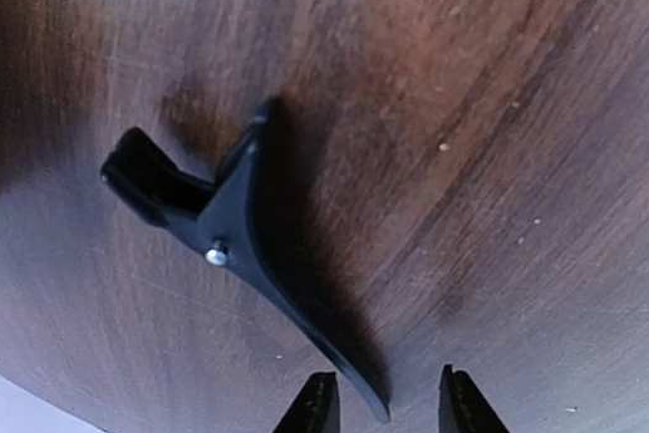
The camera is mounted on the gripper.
Measured left/right from the fingertips, the black clip at (215, 216) sits 26 mm to the left.
